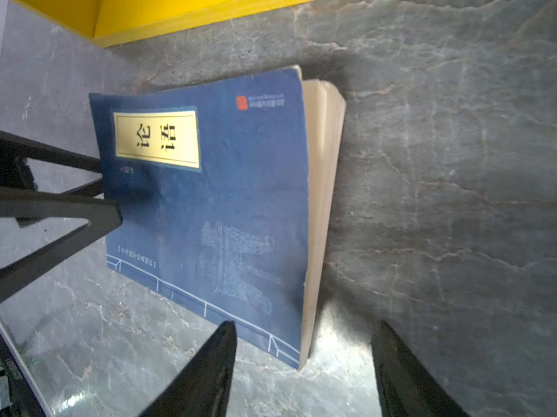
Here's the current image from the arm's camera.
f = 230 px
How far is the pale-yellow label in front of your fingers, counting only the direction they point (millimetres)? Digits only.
83
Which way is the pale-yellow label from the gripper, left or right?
left
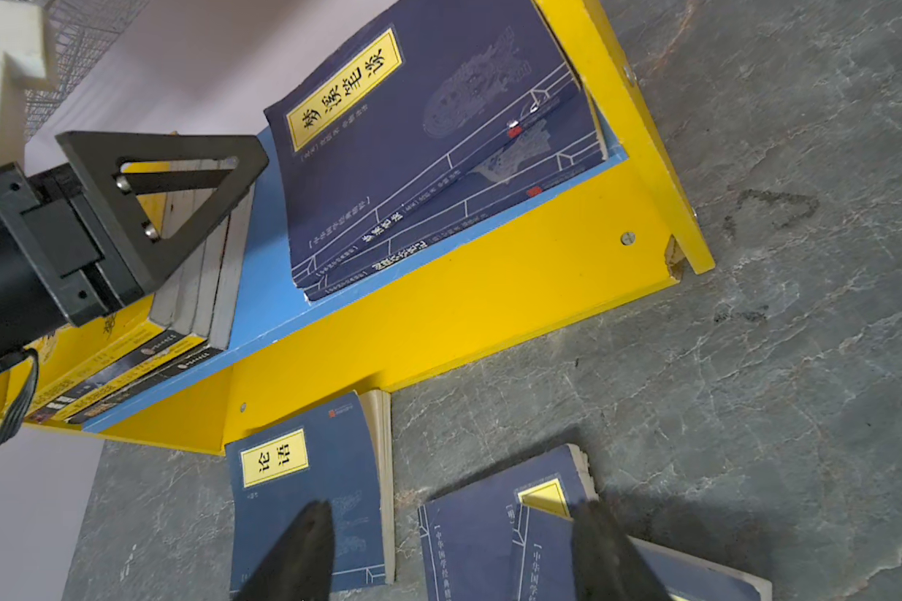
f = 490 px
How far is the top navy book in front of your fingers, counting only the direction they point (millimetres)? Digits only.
206
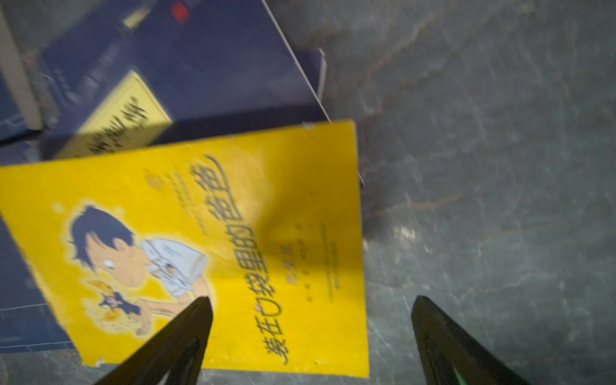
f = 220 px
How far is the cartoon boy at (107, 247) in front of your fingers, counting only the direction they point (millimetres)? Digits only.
39
